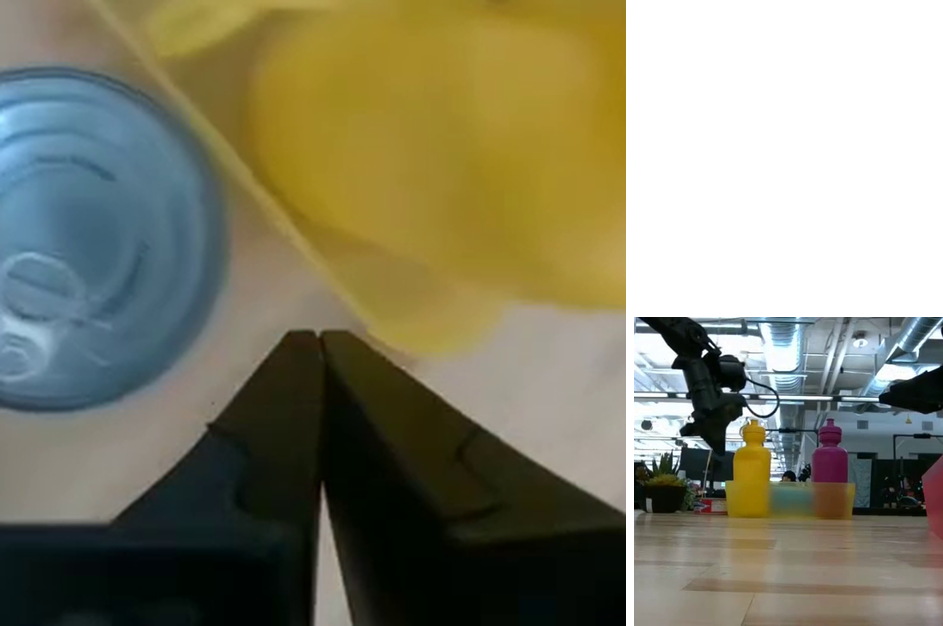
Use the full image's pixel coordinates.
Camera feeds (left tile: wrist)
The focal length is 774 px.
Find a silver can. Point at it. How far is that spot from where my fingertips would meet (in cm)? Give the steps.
Where the fingertips would meet: at (328, 365), depth ≈ 11.0 cm
Silver can: at (51, 237), depth ≈ 18.9 cm
Forward = object depth − fingertip depth = 18.9 − 11.0 = 7.9 cm
Right of the fingertips ≈ -6.1 cm
Down from the fingertips ≈ -1.8 cm
Total distance = √(forward² + right² + down²) = √(7.9² + (-6.1)² + (-1.8)²) = 10.1 cm
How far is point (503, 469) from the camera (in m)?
0.066
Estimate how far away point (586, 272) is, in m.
0.105
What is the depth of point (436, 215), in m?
0.125
